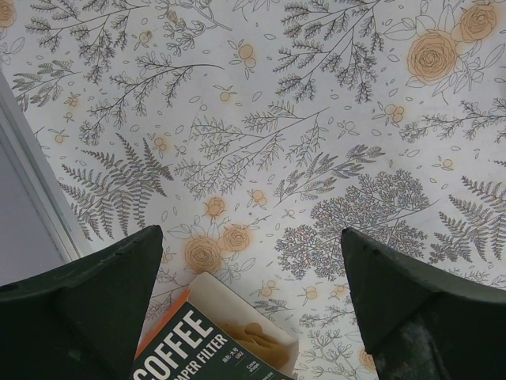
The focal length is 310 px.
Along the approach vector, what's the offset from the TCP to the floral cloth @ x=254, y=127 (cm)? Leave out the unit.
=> 15.0
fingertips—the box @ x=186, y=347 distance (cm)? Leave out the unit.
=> 19.4
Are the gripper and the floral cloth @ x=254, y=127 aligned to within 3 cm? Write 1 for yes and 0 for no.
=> 0
